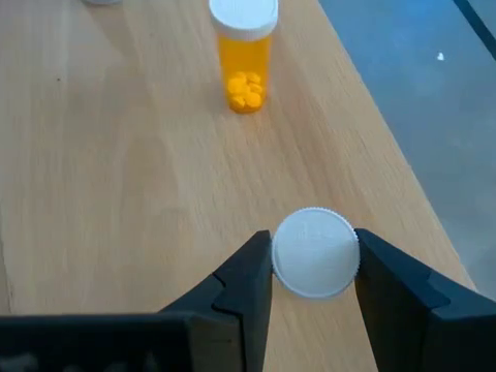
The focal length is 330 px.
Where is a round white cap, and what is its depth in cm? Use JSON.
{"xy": [314, 241], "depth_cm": 9.7}
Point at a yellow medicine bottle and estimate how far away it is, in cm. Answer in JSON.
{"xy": [243, 17], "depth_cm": 12.5}
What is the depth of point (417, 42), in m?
1.508
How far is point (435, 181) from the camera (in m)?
1.284
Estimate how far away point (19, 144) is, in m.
0.162
